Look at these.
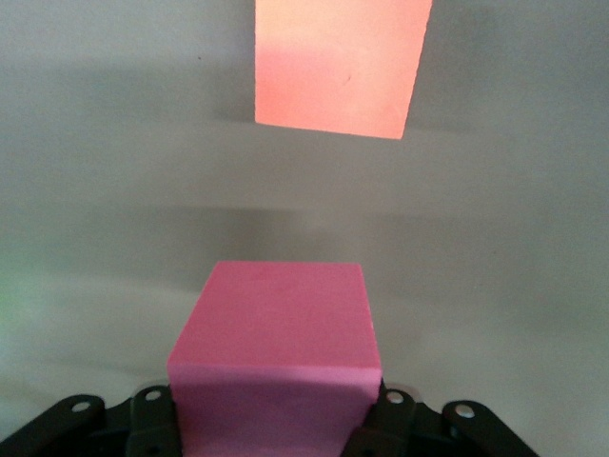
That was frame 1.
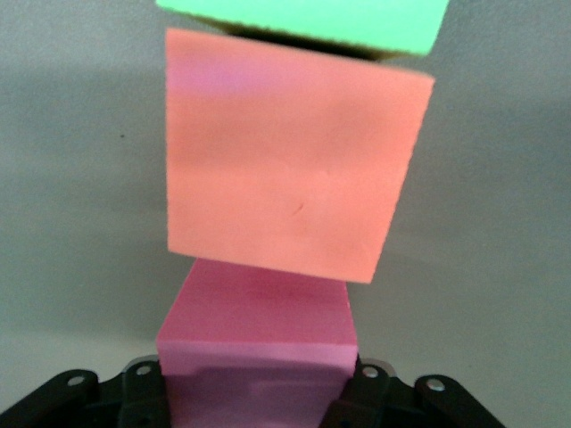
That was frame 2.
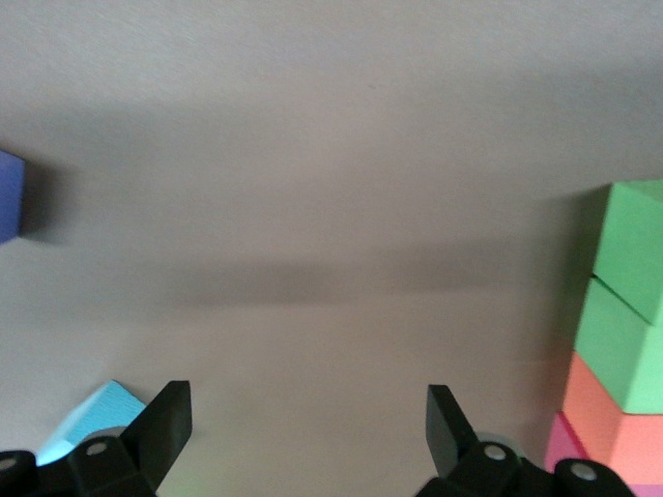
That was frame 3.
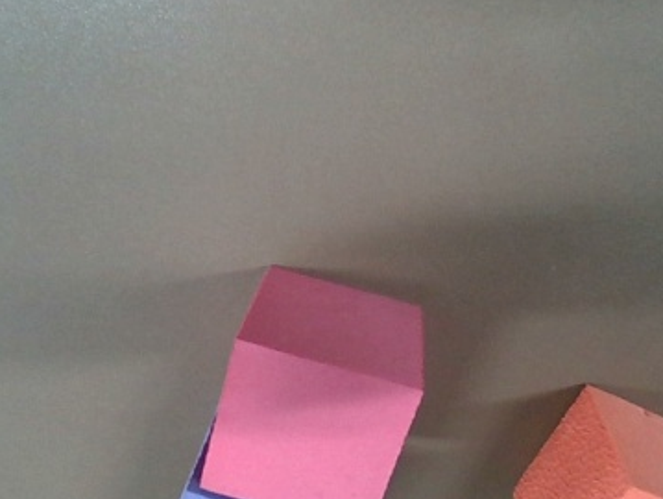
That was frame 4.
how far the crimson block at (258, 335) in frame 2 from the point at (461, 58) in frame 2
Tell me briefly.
120 millimetres or so.
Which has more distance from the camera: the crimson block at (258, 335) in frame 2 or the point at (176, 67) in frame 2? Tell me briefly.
Farther: the crimson block at (258, 335) in frame 2
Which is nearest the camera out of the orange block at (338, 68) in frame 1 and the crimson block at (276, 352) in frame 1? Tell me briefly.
That would be the crimson block.
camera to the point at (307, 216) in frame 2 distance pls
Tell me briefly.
That's 89 millimetres.
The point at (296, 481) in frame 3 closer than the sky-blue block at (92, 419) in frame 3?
no
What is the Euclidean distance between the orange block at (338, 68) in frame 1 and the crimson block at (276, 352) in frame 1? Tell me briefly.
About 101 millimetres.
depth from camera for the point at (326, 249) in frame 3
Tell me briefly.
That's 263 millimetres.
